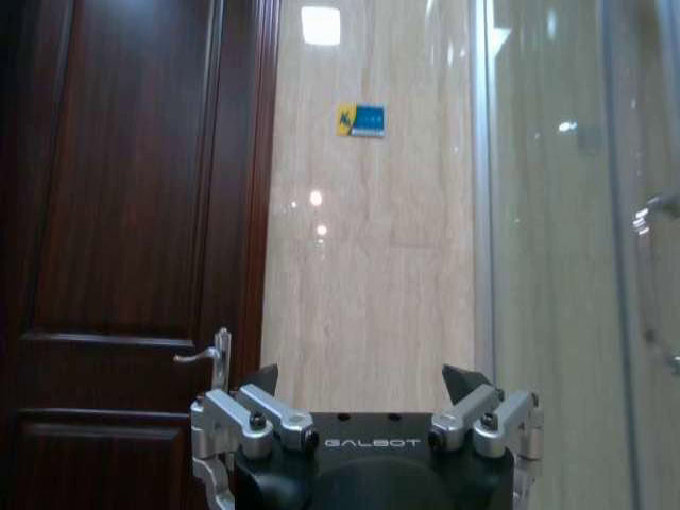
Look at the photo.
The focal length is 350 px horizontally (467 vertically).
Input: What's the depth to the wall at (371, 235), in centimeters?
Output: Its depth is about 82.9 centimeters.
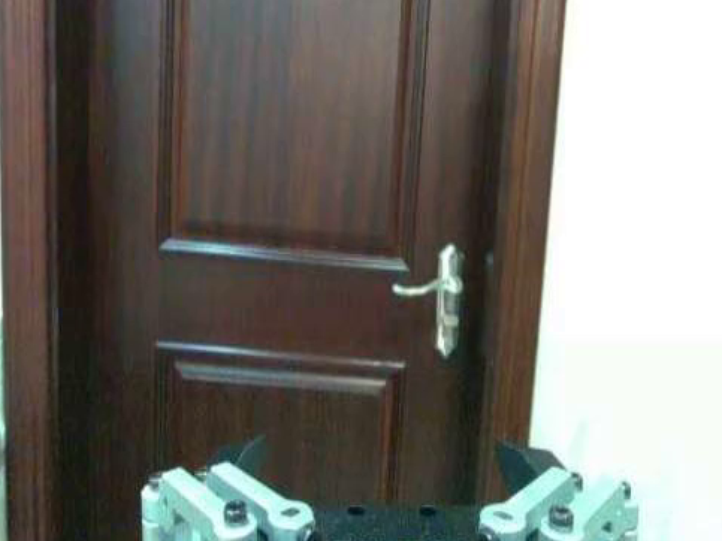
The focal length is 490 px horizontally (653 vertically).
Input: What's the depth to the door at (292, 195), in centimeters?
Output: Its depth is about 82.7 centimeters.
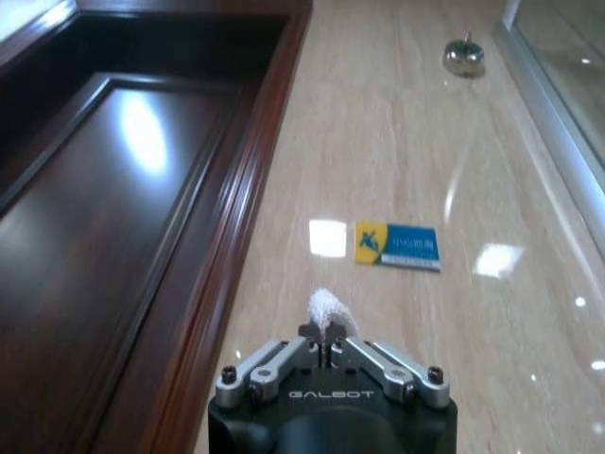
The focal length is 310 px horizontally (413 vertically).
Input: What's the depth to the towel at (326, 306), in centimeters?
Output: Its depth is about 20.7 centimeters.
